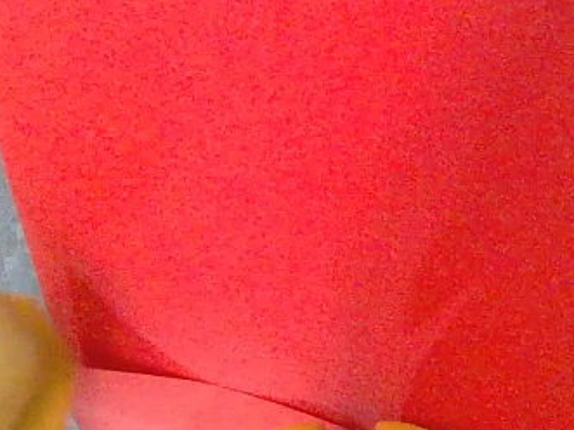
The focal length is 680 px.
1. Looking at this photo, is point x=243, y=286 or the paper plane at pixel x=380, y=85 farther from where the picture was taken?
point x=243, y=286
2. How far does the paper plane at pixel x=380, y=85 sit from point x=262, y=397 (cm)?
5.2
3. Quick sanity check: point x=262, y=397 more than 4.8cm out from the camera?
yes
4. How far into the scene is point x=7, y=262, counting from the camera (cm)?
18.8
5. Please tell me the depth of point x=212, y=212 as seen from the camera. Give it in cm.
9.2
